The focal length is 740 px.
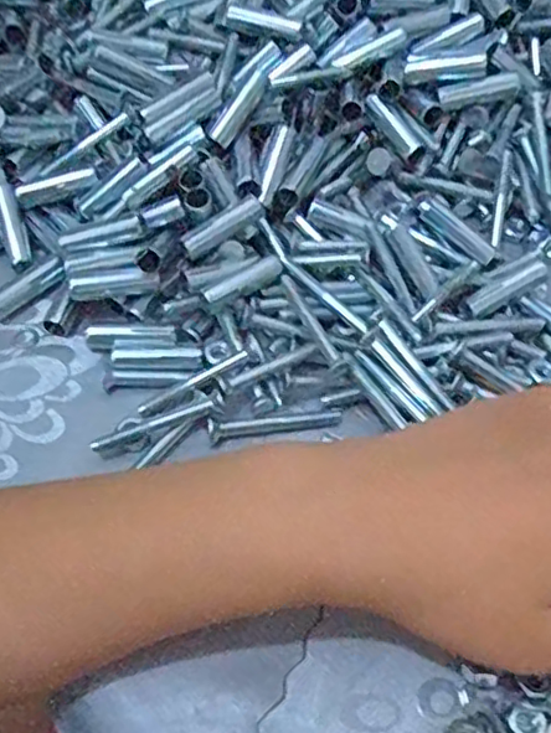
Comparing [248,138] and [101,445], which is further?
[248,138]

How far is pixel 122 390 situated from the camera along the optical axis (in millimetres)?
317

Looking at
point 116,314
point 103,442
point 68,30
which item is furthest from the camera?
point 68,30

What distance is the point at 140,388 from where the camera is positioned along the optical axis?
0.317m

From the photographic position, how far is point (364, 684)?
0.848 feet

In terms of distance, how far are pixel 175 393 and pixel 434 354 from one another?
113 millimetres

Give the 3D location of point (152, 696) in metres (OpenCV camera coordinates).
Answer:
(-0.044, 0.116, 0.253)

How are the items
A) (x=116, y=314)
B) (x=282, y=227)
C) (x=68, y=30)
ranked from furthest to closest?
1. (x=68, y=30)
2. (x=282, y=227)
3. (x=116, y=314)

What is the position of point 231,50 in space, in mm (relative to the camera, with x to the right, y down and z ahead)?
(-22, -155, 378)

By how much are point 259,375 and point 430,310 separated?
8.2 cm

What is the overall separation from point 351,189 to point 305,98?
0.159 ft

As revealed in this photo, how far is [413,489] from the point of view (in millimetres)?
217

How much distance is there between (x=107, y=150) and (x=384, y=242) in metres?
0.141

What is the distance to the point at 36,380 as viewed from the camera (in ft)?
1.055

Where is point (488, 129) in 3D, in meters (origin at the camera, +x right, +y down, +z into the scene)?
(0.108, -0.120, 0.391)

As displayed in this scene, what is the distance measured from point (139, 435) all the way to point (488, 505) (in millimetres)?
145

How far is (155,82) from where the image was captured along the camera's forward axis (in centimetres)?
38.1

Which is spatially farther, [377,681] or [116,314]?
[116,314]

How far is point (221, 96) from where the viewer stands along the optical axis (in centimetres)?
36.9

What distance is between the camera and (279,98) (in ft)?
1.204

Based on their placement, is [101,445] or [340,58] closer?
[101,445]

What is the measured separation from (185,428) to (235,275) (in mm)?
74

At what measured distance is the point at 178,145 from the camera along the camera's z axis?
35.3 cm
